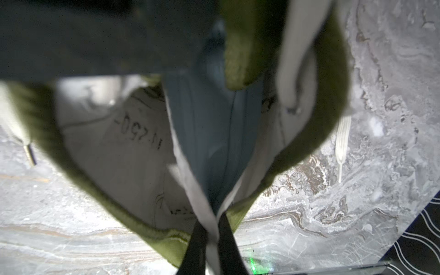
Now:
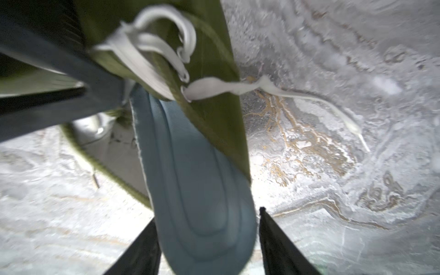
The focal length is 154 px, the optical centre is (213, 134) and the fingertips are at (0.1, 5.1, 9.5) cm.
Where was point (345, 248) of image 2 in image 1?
[293, 249]
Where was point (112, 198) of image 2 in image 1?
[56, 181]
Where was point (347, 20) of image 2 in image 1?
[379, 55]
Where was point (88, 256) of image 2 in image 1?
[2, 247]
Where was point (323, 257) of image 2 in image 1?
[274, 255]
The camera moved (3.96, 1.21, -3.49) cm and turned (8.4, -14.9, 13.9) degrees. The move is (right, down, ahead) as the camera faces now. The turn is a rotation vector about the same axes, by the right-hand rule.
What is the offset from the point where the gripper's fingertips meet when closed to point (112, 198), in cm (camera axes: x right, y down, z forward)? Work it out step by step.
In image 1: (56, 181)
Lens distortion: small
With the camera's turn undone = (56, 181) rotated by (-8.4, 14.9, -13.9) degrees = (130, 224)
Parallax in y = 224 - 198 = 26 px
Pixels from centre = 224 - 134 = 90 px
Depth = (focal length · move down - pixels from centre · move ahead) / parallax = (154 · 1.21 - 90 · (-3.49)) / 26 = (186.34 - (-314.1)) / 26 = 500.44 / 26 = 19.2 cm
Right of the camera ≈ -12.6 cm
Down from the camera ≈ 7.5 cm
From the fingertips = (right, down, depth) - fingertips = (-12.6, 7.5, 19.2) - (0.1, 5.1, 9.5) = (-12.7, 2.4, 9.7) cm
Between the fingers? no
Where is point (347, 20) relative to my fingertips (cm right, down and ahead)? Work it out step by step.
In image 1: (379, 55)
Lens distortion: small
With the camera's turn undone = (379, 55) rotated by (-8.4, 14.9, -13.9) degrees = (441, 6)
Parallax in x = 441 - 347 = 94 px
Pixels from centre = 441 - 213 = 228 px
Depth = (focal length · move right - pixels from centre · move ahead) / parallax = (154 · 3.96 - 228 · (-3.49)) / 94 = (609.84 - (-795.72)) / 94 = 1405.56 / 94 = 15.0 cm
Right of the camera ≈ 13.2 cm
Down from the camera ≈ -10.4 cm
From the fingertips = (right, down, depth) - fingertips = (13.2, -10.4, 15.0) - (0.1, 5.1, 9.5) = (13.1, -15.5, 5.5) cm
Between the fingers? no
